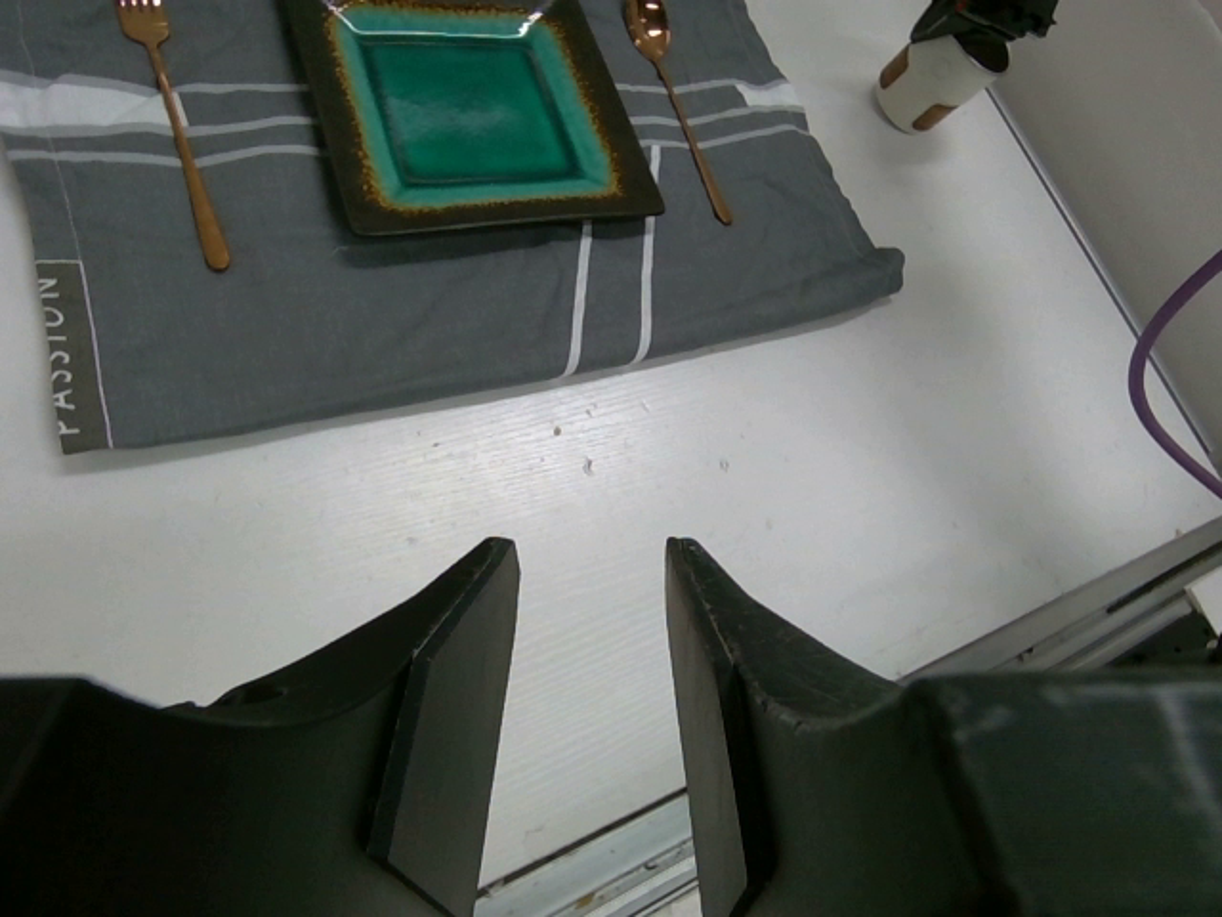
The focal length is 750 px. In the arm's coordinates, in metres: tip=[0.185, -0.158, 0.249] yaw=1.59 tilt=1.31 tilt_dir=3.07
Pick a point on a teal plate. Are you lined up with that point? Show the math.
Teal plate: at (472, 113)
Where the gripper would land if it went straight down: (444, 694)
Offset right in the picture ≈ -0.014 m, after correcting for the viewing angle (in raw pixels, the point is right of the landing spot)
Offset up in the picture ≈ 0.364 m
Picture right, in the arm's axes = (cos(yaw), sin(yaw)) = (cos(1.59), sin(1.59)) = (-0.019, 1.000)
Picture up, in the arm's axes = (-sin(yaw), cos(yaw)) = (-1.000, -0.019)
Move = offset right × picture right + offset up × picture up = -0.014 × (-0.019, 1.000) + 0.364 × (-1.000, -0.019) = (-0.364, -0.021) m
New position = tip + move = (0.185, -0.158) + (-0.364, -0.021) = (-0.179, -0.179) m
Length of the move = √((-0.364)² + (-0.021)²) = 0.365 m
Lined up (within 0.02 m)? 0.365 ≥ 0.02, so no
